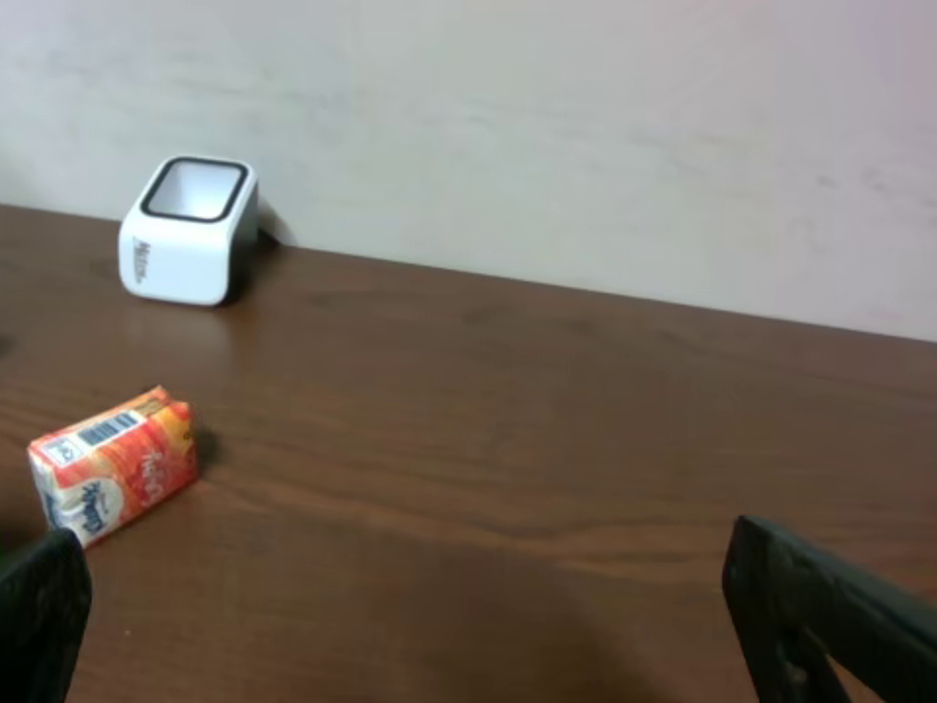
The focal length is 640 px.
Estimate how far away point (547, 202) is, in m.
0.577
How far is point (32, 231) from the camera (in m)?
0.604
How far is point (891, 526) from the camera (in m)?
0.358
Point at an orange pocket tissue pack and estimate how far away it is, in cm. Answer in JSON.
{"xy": [112, 465], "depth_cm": 28.5}
